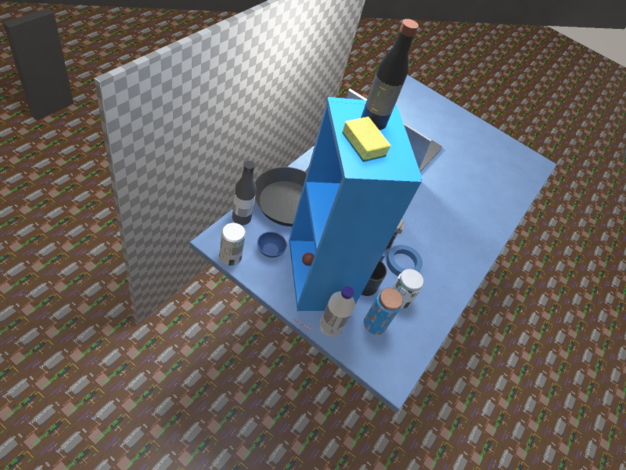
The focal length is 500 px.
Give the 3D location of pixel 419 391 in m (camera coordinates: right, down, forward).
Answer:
(0.495, 0.723, 2.319)

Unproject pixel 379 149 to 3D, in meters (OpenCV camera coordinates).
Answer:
(0.132, -0.171, 1.000)

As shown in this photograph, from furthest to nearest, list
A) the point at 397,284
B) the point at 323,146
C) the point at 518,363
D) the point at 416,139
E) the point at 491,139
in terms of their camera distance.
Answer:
the point at 518,363 > the point at 491,139 > the point at 416,139 > the point at 397,284 > the point at 323,146

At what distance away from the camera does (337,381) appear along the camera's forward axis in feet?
7.437

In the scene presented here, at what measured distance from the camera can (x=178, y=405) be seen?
2.066m

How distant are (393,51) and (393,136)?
0.187 meters

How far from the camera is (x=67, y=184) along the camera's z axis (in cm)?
262.5

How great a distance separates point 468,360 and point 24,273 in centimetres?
213.4

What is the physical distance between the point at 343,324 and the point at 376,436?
1.064 m

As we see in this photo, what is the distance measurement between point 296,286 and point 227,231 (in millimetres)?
252

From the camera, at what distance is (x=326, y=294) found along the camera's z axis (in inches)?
52.68

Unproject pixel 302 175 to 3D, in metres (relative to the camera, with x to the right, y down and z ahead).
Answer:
(-0.035, -0.199, 1.667)

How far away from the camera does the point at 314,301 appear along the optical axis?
4.455ft

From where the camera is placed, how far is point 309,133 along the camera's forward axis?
2539 mm

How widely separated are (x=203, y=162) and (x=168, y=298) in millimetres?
790

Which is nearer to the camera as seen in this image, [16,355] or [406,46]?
[406,46]

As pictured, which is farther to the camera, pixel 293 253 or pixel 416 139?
pixel 416 139

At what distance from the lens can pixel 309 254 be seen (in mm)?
1449

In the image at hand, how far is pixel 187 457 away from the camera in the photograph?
195.5 centimetres

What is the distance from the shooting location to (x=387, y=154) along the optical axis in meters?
1.041

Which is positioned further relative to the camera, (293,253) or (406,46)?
(293,253)

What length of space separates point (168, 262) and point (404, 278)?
1.129 m

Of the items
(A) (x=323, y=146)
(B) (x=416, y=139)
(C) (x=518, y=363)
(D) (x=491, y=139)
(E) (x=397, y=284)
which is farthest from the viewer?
(C) (x=518, y=363)
